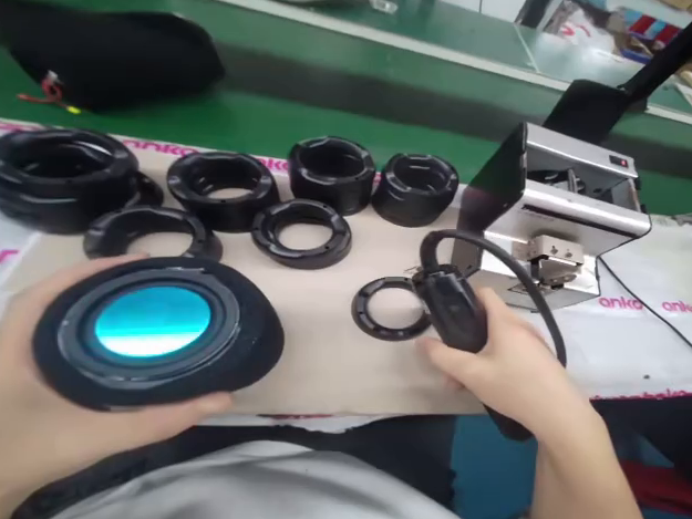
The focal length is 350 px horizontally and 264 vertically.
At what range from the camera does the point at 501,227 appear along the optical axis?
283 mm

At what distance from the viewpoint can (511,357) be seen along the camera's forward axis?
20.3 centimetres

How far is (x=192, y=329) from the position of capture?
0.556ft

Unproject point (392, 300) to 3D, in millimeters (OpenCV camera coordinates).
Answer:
(47, 52, 330)

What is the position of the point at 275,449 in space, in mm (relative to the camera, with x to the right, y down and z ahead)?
(-73, 284, 418)

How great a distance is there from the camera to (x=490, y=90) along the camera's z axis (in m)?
0.555

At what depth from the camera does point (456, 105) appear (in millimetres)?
526

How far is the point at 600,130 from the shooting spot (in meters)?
0.392

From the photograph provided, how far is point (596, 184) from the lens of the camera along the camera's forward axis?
0.985ft

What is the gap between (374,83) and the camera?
21.08 inches

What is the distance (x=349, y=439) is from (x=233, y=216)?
1.151 feet

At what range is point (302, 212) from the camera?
33.9 centimetres

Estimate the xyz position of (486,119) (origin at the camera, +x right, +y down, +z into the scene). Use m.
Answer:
(0.220, -0.293, 0.506)
